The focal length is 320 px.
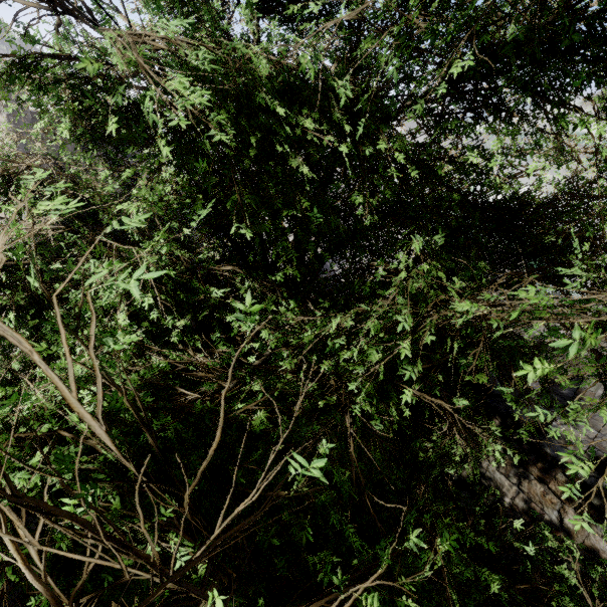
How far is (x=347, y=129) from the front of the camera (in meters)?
2.38

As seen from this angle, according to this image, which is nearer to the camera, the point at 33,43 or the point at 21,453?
the point at 21,453

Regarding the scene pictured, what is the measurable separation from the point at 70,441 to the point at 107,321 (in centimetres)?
195

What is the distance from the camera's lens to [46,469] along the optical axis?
1.63m

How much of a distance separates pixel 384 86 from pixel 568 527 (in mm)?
6412

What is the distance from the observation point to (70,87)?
2854 mm

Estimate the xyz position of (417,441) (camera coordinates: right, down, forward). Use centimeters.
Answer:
(179, 217, 496)

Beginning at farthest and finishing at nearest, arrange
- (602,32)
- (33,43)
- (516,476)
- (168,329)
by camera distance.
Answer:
(516,476), (168,329), (33,43), (602,32)

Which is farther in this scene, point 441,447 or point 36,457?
point 441,447

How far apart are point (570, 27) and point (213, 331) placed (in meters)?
4.32

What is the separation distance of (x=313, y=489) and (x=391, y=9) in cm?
311

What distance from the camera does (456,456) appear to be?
4.65 metres

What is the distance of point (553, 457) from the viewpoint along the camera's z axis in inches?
189

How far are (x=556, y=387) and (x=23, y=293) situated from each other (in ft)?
64.8

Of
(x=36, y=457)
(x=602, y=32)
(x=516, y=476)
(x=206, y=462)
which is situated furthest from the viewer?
(x=516, y=476)

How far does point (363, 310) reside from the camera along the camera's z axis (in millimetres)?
3682

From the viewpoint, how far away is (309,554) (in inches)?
137

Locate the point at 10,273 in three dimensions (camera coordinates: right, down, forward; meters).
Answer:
(-3.38, -0.34, 3.79)

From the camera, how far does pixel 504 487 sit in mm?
5548

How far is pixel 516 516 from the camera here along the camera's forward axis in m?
5.39

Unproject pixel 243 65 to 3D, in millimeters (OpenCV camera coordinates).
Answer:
(-387, -1547, 2134)

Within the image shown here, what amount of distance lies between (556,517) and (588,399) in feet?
16.2

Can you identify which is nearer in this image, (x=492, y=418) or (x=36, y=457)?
(x=36, y=457)
